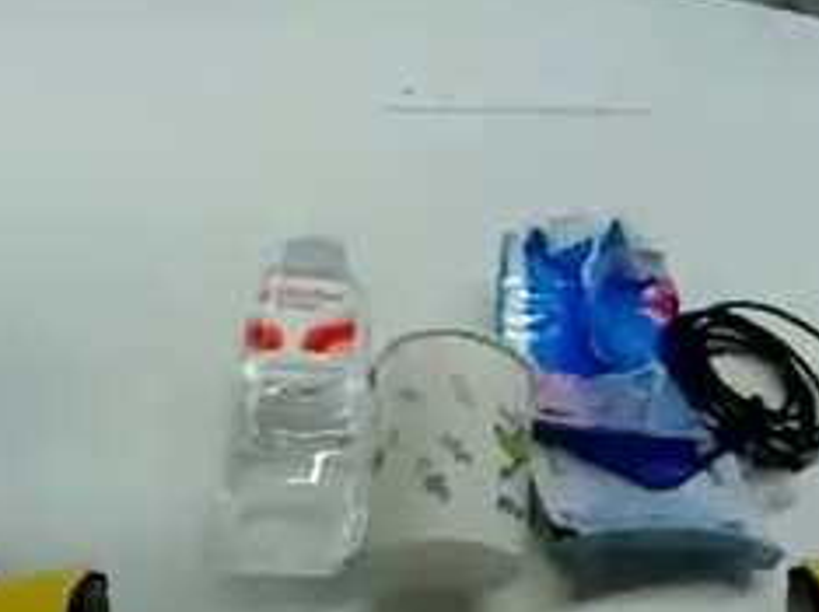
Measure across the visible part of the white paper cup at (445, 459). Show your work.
True span ≈ 5.3 cm
Endpoints: (373, 457), (526, 463)
Span in pixels = sqrt((526 - 373)^2 + (463 - 457)^2) = 153 px
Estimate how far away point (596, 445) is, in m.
0.313
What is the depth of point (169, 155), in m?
0.476
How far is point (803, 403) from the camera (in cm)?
37.0
